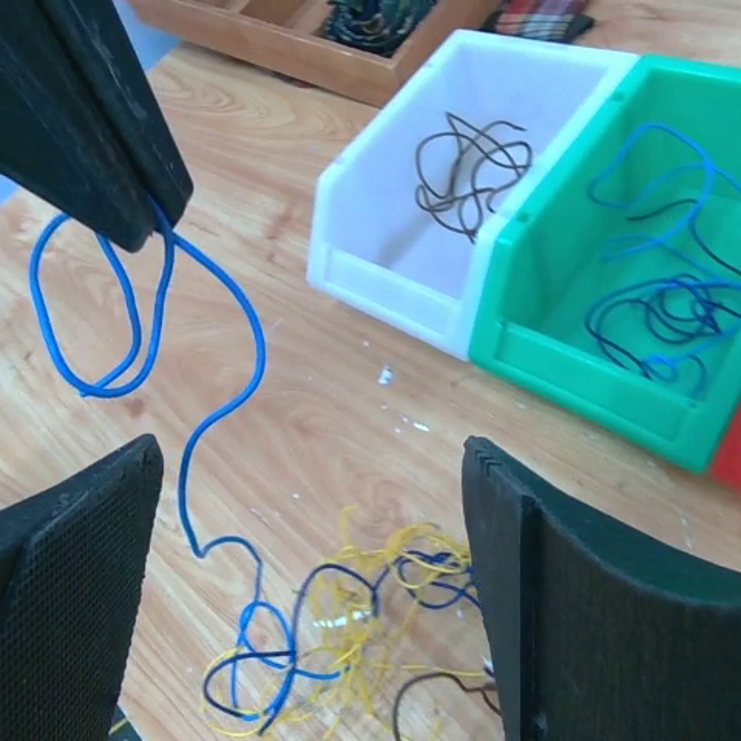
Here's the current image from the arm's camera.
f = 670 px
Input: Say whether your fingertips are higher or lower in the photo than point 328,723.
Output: higher
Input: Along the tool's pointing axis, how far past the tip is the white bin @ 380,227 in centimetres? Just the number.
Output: 26.2
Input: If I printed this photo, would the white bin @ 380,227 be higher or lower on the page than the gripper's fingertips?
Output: higher
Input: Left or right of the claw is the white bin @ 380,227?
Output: right
